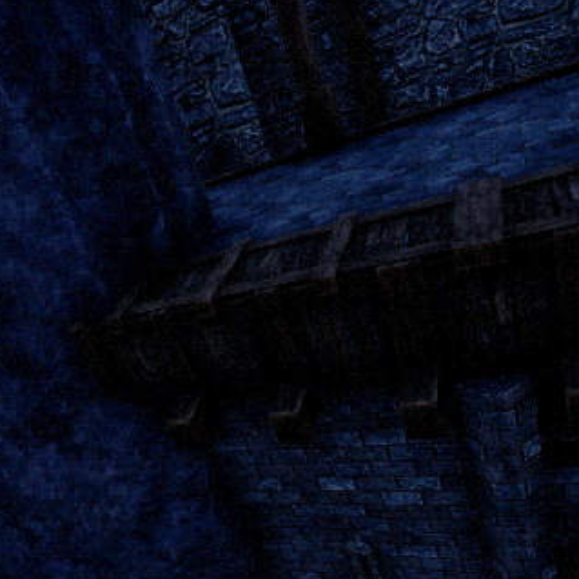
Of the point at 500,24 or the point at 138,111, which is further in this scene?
the point at 500,24

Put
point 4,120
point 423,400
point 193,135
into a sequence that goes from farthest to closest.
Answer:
point 193,135 → point 4,120 → point 423,400

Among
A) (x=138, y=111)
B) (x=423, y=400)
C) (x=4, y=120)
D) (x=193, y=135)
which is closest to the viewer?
(x=423, y=400)

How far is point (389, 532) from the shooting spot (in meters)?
5.71

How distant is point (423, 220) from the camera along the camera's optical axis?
4.86m

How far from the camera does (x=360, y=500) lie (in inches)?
220

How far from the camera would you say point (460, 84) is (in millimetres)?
10462

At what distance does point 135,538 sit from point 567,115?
5644 millimetres

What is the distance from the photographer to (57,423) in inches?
219

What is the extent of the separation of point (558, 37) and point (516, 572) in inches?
307

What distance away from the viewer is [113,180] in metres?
5.73

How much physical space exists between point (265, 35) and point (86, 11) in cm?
519

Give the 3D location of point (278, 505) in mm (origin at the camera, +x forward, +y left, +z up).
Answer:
(5911, 114, -2268)

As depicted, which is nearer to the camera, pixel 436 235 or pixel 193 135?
pixel 436 235

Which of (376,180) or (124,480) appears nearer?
(124,480)

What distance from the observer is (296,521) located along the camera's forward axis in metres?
5.97

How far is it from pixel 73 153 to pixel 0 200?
0.84 m

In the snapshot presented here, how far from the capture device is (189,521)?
5.72 metres

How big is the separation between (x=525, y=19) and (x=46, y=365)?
8.48 metres

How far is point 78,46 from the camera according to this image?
5.77 m

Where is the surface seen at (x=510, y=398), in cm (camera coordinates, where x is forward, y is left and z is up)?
(448, -154, -82)

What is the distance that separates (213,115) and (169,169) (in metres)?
3.96

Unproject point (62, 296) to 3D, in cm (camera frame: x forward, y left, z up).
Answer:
(551, 225, -6)
